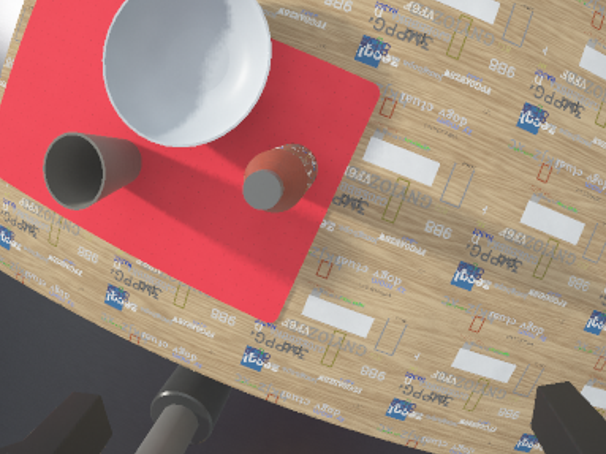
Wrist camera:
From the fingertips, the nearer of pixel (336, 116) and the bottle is the bottle.
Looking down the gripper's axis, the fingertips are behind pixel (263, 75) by 41 centimeters.
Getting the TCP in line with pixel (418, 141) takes 9 centimeters to the right and 3 centimeters up.
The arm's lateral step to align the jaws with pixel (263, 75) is 8 centimeters to the left.
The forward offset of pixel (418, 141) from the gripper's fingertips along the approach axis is 44 centimeters.
